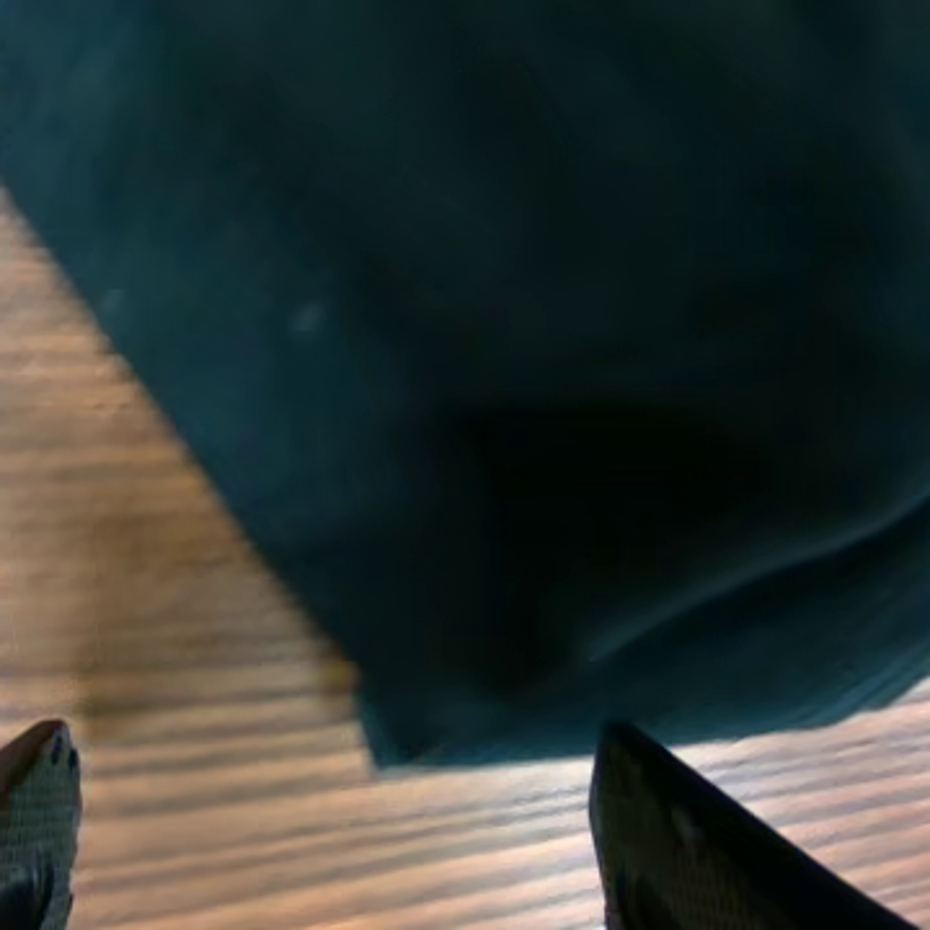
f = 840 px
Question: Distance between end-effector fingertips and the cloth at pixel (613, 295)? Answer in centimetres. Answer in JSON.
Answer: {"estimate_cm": 6.5}

